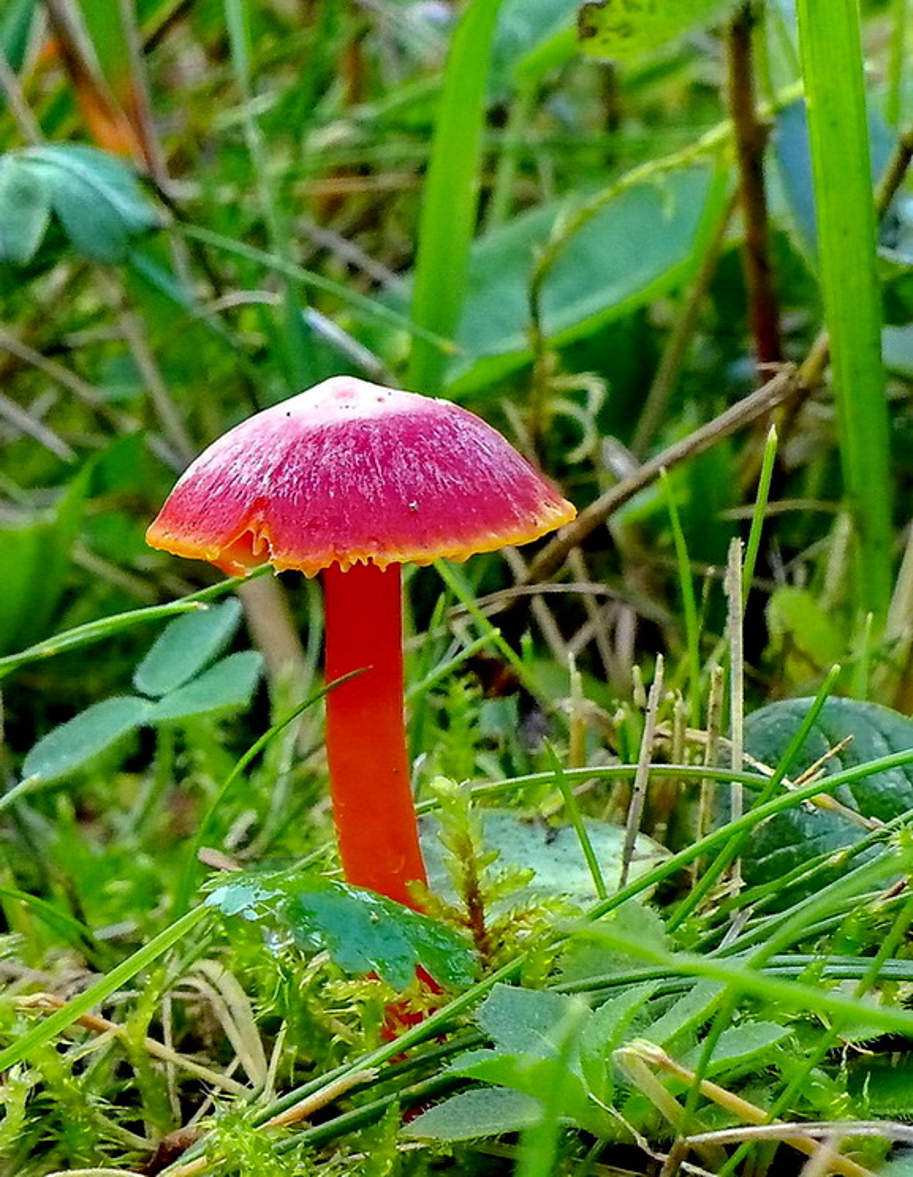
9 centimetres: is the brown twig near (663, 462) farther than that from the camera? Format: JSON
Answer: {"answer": true}
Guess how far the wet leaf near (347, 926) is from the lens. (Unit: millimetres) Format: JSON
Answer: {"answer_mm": 125}
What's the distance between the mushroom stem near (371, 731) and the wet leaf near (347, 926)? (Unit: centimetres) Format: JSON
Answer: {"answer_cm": 1.9}
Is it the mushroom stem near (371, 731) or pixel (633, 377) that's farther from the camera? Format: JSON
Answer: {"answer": "pixel (633, 377)"}
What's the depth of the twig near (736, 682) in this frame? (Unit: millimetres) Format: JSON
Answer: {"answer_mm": 146}
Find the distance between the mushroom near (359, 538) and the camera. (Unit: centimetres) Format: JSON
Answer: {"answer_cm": 12.6}
